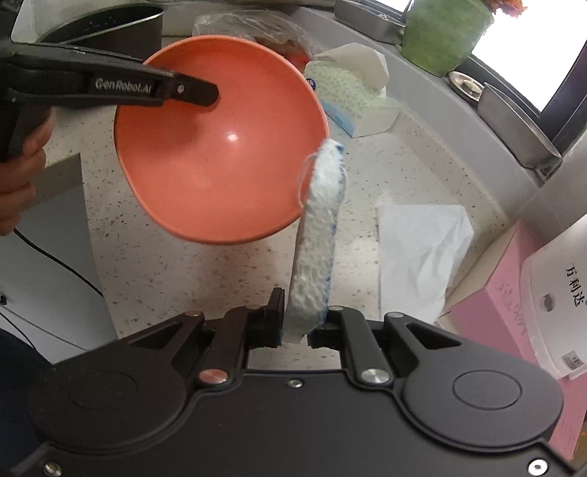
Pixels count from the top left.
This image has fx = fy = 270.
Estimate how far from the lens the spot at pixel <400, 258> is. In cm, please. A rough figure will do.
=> I'd estimate 24 centimetres.
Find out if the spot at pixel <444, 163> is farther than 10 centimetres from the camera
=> yes
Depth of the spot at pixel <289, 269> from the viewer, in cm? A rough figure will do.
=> About 21 centimetres from the camera.
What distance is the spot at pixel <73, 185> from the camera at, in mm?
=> Roughly 200 millimetres.
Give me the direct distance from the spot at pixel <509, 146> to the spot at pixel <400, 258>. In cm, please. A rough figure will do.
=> About 22 centimetres, straight-line.
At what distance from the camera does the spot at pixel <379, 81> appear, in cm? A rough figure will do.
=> 30 centimetres or so.
